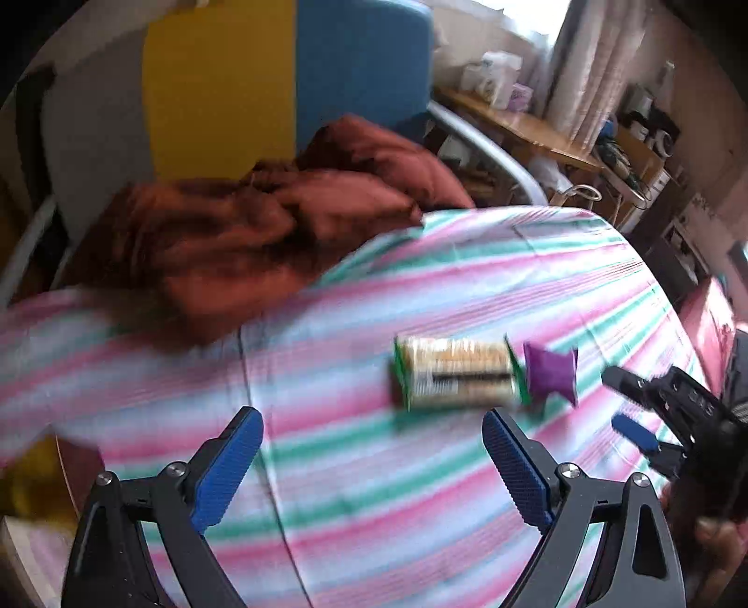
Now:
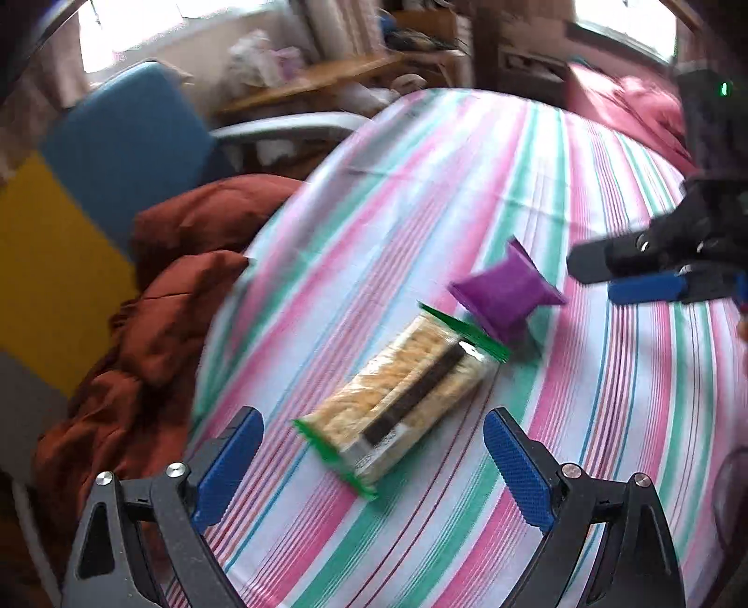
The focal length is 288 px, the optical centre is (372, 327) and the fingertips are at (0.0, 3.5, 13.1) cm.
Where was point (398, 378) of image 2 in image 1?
[470, 361]
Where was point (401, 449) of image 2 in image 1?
[442, 401]
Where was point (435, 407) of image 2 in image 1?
[477, 395]
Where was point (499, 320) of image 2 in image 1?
[537, 379]
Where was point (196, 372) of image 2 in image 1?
[344, 257]
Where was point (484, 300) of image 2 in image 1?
[537, 364]
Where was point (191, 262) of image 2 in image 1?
[389, 191]
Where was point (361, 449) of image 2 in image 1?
[426, 378]
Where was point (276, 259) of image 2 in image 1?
[438, 240]
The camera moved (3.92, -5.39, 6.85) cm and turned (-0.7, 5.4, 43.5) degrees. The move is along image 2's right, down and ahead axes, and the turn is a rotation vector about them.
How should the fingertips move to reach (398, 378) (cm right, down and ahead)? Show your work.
Same point in image 1: (470, 361)
Lens distortion: small
With the camera's turn undone = (470, 361) rotated by (0.7, -5.4, -43.5) degrees = (438, 292)
Parallax in y = 292 - 378 = -86 px
Pixels from centre = 292 - 327 = -35 px
Depth = (focal length * move down - pixels from centre * move ahead) / parallax = (288 * (-5.39) - (-35) * 6.85) / (-86) = (-1552.32 - (-239.75)) / (-86) = -1312.57 / (-86) = 15.3 cm
Right of the camera = (x - centre x) * depth / focal length = (398 - 372) * 15.3 / 288 = 1.4 cm
Down from the camera = (y - centre y) * depth / focal length = (378 - 327) * 15.3 / 288 = 2.7 cm
Offset = (right, down, depth) - fingertips = (1.4, 2.7, 15.3) - (0.0, 3.5, 13.1) = (1.4, -0.8, 2.2) cm
Would the fingertips close on that exact spot? no
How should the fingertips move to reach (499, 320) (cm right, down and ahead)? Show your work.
Same point in image 1: (537, 379)
Lens distortion: too large to triangulate
Depth: about 15.3 cm
Right of the camera: about 7.2 cm
Down from the camera: about -0.4 cm
Offset = (right, down, depth) - fingertips = (7.2, -0.4, 15.3) - (0.0, 3.5, 13.1) = (7.2, -3.9, 2.2) cm
Would the fingertips close on that exact spot? no
